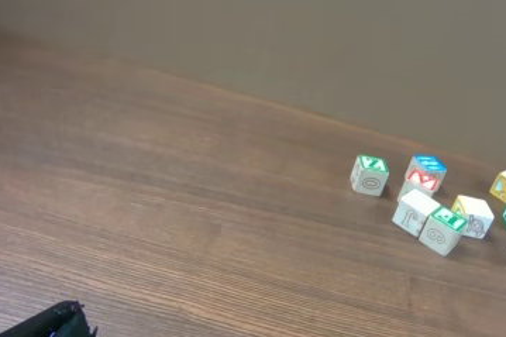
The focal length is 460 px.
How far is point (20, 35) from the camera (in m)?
0.602
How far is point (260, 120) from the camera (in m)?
0.562
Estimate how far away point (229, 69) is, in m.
0.606
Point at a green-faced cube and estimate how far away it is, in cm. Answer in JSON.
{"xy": [369, 175], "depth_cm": 46.7}
